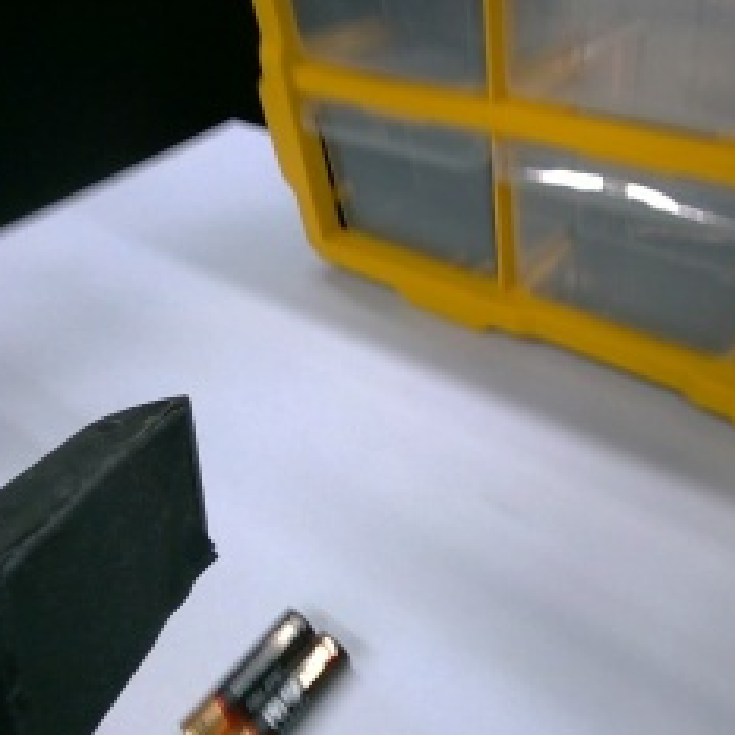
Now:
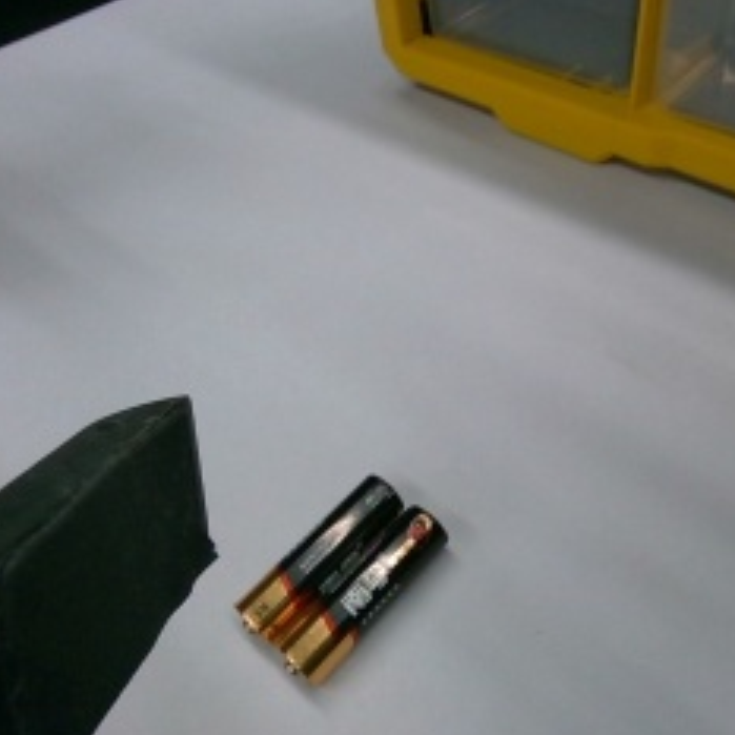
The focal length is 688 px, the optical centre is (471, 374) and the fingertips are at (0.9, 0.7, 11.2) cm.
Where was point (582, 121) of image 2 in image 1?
[465, 299]
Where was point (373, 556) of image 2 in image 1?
[289, 676]
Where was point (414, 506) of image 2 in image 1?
[323, 632]
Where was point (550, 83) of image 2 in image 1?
[439, 270]
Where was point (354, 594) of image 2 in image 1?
[274, 709]
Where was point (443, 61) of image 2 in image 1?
[355, 251]
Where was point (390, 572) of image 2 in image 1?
[303, 690]
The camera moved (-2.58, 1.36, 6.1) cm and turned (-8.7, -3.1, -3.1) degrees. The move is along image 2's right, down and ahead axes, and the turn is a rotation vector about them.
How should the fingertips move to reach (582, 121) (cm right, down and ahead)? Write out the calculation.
Same point in image 1: (465, 299)
Lens distortion: small
Corrected for the turn = (465, 299) rotated by (8.7, 3.1, 3.1) degrees = (510, 191)
Disparity in x = 510 - 582 = -72 px
Pixels from centre = 510 - 471 = 39 px
Depth = (focal length × move right - pixels from centre × move ahead) / disparity = (688 × (-2.58) - 39 × 6.1) / (-72) = (-1775.04 - 237.9) / (-72) = -2012.94 / (-72) = 28.0 cm
Right of the camera = (x - centre x) × depth / focal length = (582 - 471) × 28.0 / 688 = 4.5 cm
Down from the camera = (y - centre y) × depth / focal length = (121 - 374) × 28.0 / 688 = -10.3 cm
From the fingertips = (right, down, depth) - fingertips = (4.5, -10.3, 28.0) - (0.9, 0.7, 11.2) = (3.6, -11.0, 16.8) cm
Would closing now pinch that exact spot? no
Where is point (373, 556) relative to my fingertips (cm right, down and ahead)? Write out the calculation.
Same point in image 1: (289, 676)
Lens distortion: small
Corrected for the turn = (289, 676) rotated by (8.7, 3.1, 3.1) degrees = (324, 547)
Disparity in x = 324 - 373 = -49 px
Pixels from centre = 324 - 471 = -147 px
Depth = (focal length × move right - pixels from centre × move ahead) / disparity = (688 × (-2.58) - (-147) × 6.1) / (-49) = (-1775.04 - (-896.7)) / (-49) = -878.34 / (-49) = 17.9 cm
Right of the camera = (x - centre x) × depth / focal length = (373 - 471) × 17.9 / 688 = -2.5 cm
Down from the camera = (y - centre y) × depth / focal length = (556 - 374) × 17.9 / 688 = 4.7 cm
From the fingertips = (right, down, depth) - fingertips = (-2.5, 4.7, 17.9) - (0.9, 0.7, 11.2) = (-3.4, 4.0, 6.7) cm
Would closing now pinch that exact spot? no
